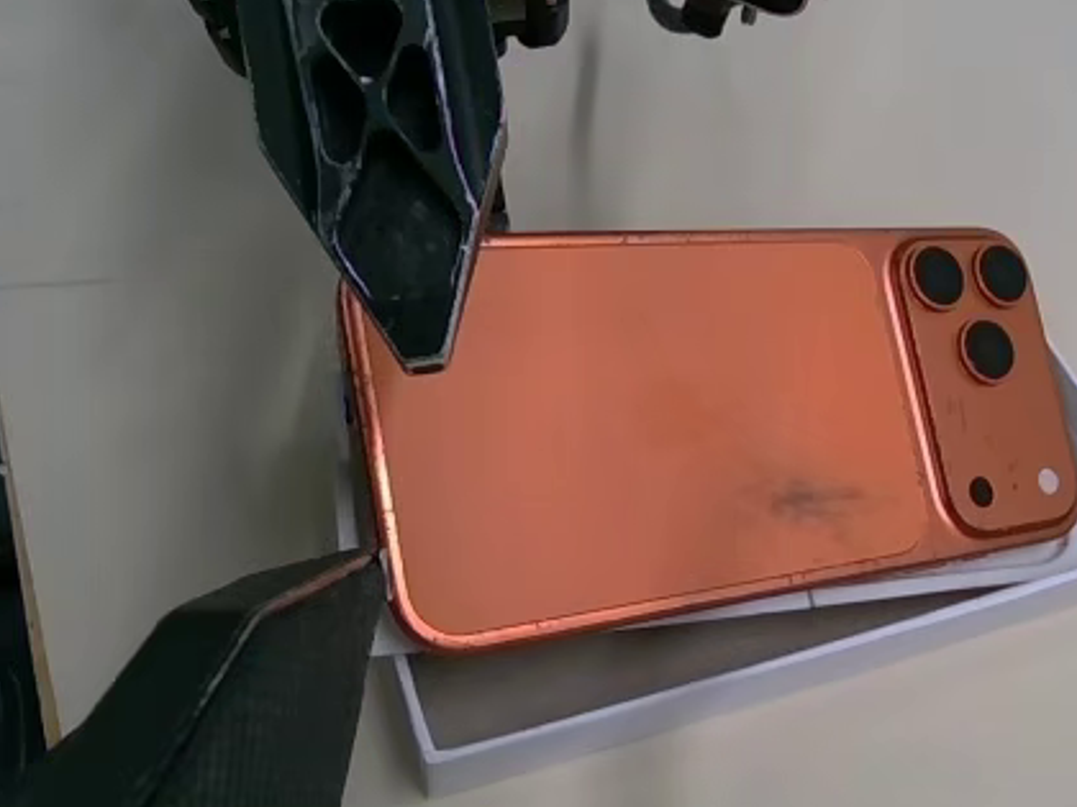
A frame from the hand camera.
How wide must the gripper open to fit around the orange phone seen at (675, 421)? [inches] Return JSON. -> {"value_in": 3.0}
